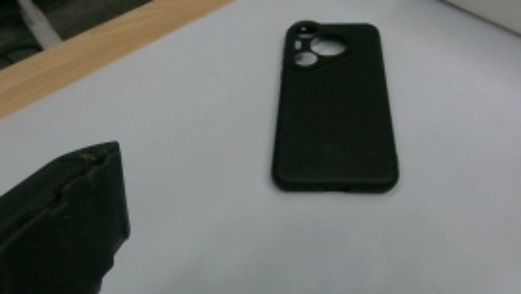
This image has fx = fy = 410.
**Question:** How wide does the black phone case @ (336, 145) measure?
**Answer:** Maybe 7.4 centimetres.

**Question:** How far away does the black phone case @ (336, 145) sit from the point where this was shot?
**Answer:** The camera is 25.9 centimetres from the black phone case @ (336, 145).

